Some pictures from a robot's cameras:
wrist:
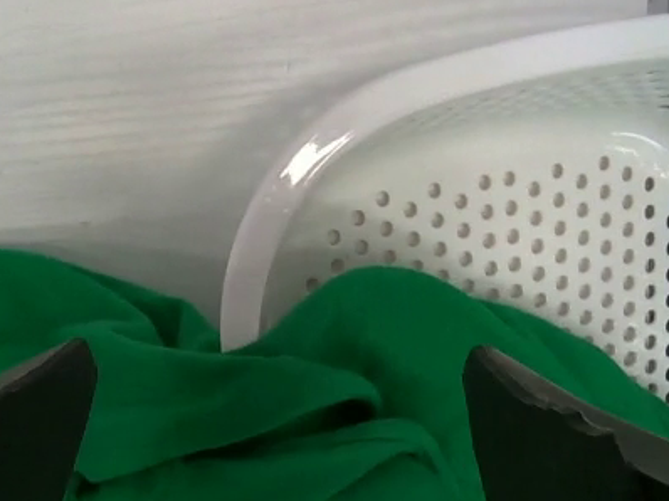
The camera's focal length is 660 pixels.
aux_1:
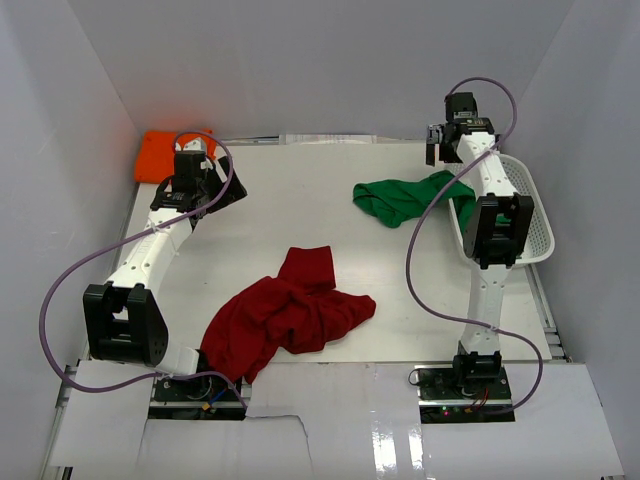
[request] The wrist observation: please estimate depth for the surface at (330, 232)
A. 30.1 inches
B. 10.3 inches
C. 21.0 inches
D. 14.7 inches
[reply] B
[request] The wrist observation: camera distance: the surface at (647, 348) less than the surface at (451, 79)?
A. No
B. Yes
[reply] A
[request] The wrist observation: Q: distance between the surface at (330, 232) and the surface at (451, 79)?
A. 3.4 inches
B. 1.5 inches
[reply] A
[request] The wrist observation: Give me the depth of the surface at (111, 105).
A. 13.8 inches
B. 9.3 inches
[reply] B
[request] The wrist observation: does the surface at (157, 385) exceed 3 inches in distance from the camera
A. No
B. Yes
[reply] B
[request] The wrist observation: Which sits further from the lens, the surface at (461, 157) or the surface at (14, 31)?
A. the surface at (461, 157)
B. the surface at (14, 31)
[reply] A
